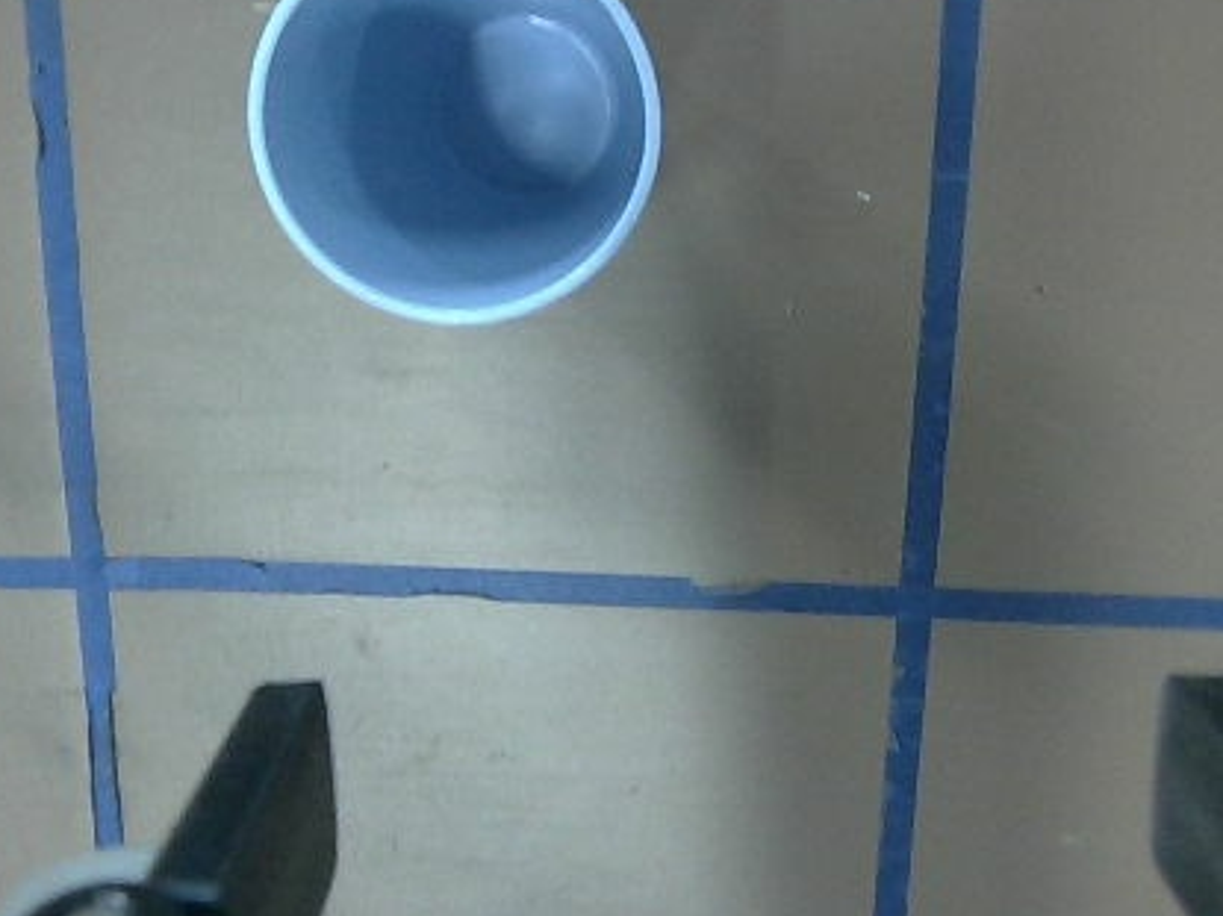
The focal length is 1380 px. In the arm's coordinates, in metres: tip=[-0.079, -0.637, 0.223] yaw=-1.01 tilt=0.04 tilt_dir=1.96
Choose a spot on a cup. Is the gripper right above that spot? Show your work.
Cup: at (452, 101)
Where the gripper would land: (731, 357)
Gap right in the image ≈ -0.072 m
Gap up in the image ≈ 0.070 m
Image right, in the arm's axes = (cos(yaw), sin(yaw)) = (cos(-1.01), sin(-1.01)) = (0.532, -0.847)
Image up, in the arm's axes = (-sin(yaw), cos(yaw)) = (0.847, 0.532)
Move = gap right × image right + gap up × image up = -0.072 × (0.532, -0.847) + 0.070 × (0.847, 0.532) = (0.021, 0.098) m
Goal = tip + move = (-0.079, -0.637) + (0.021, 0.098) = (-0.058, -0.539) m
Length of the move = √(0.021² + 0.098²) = 0.100 m
Lined up (within 0.02 m)? 0.100 ≥ 0.02, so no
